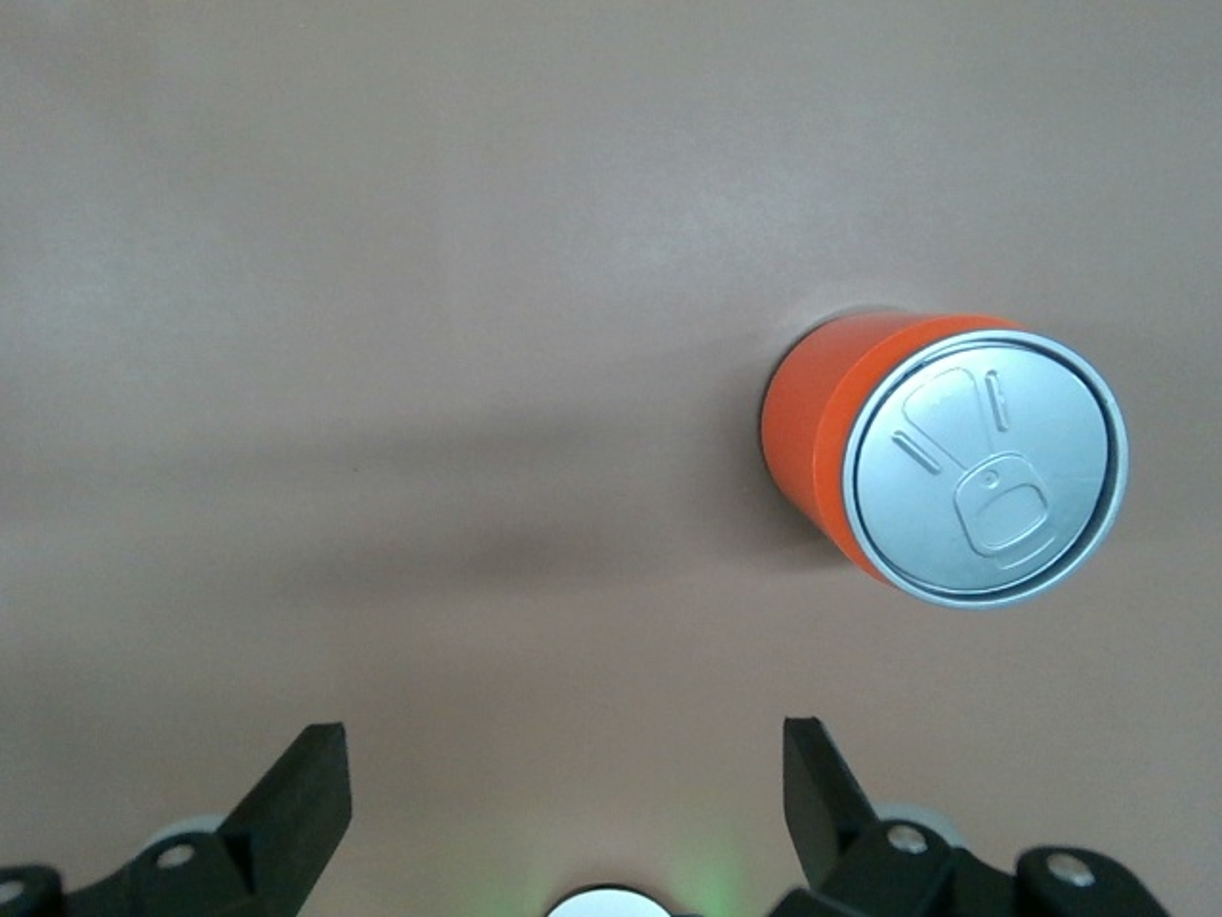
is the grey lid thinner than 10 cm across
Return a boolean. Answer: false
